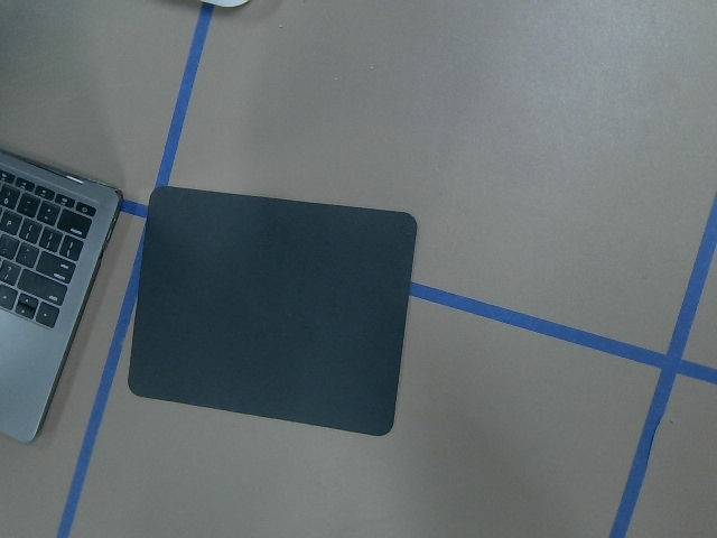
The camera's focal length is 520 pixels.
The surface at (x=635, y=463) sits 0.359 m from the camera.
The surface at (x=2, y=85) appears at a camera distance of 0.424 m.
The straight-line distance between the surface at (x=635, y=463) and the surface at (x=708, y=254) is 0.153 m.
In camera coordinates, the surface at (x=708, y=254) has a depth of 0.355 m.
The z-distance from the camera to the surface at (x=201, y=66) is 0.402 m.
The camera sees the surface at (x=115, y=453) at a depth of 0.409 m.
Looking through the camera, the surface at (x=658, y=203) is about 0.359 m away.
